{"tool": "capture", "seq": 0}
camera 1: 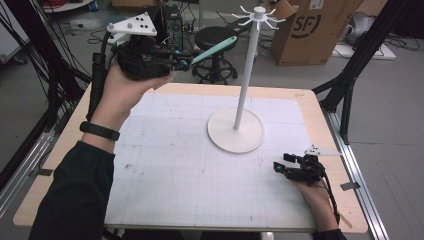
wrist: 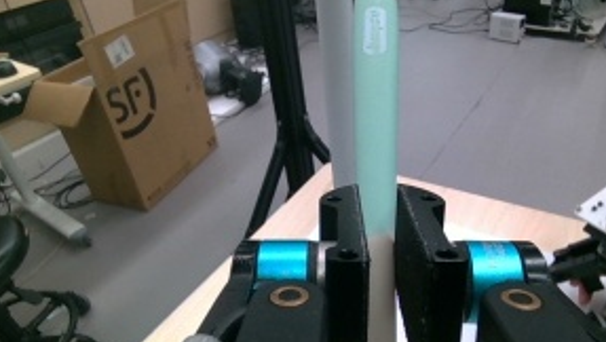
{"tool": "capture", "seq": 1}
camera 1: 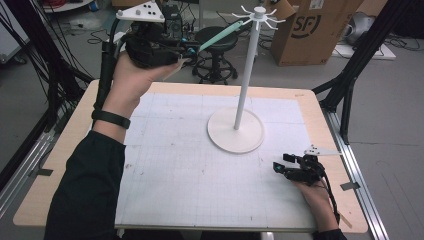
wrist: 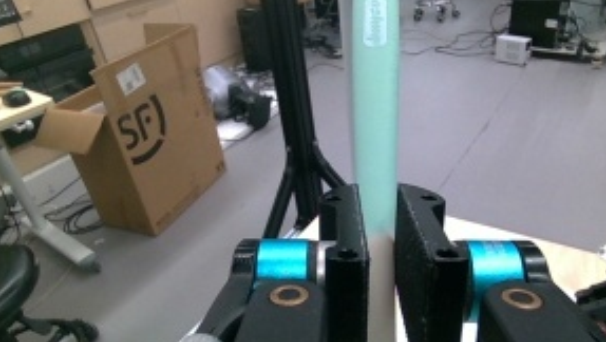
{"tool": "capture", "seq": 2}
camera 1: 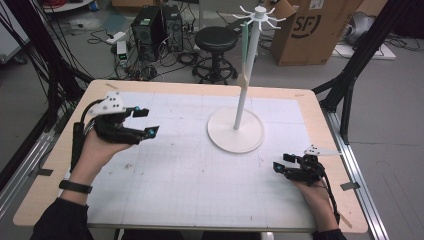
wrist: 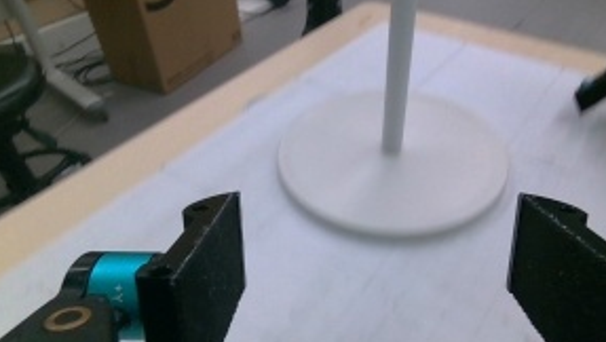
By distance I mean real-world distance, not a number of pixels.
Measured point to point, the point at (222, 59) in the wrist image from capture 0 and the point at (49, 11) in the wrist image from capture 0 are 0.84 meters apart.
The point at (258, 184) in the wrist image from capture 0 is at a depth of 1.88 meters.
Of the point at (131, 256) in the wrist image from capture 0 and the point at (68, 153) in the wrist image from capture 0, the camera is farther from the point at (68, 153) in the wrist image from capture 0.
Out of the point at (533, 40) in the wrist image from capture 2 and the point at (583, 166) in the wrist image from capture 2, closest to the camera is the point at (583, 166) in the wrist image from capture 2.
